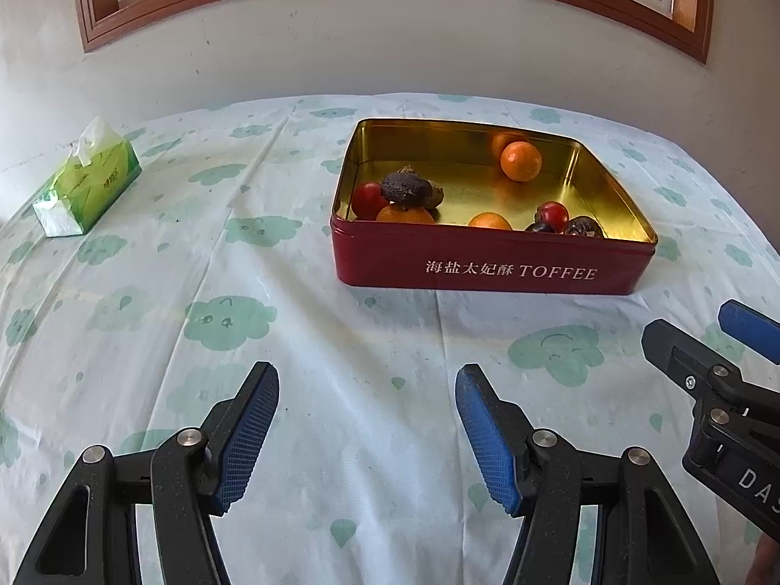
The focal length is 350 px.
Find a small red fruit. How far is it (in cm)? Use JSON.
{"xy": [368, 202], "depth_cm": 25.9}
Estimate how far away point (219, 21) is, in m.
0.52
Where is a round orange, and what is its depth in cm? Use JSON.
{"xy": [522, 161], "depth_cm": 29.9}
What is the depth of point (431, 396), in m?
0.17
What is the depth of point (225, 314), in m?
0.21
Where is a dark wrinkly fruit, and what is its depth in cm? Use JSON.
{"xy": [409, 190], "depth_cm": 21.6}
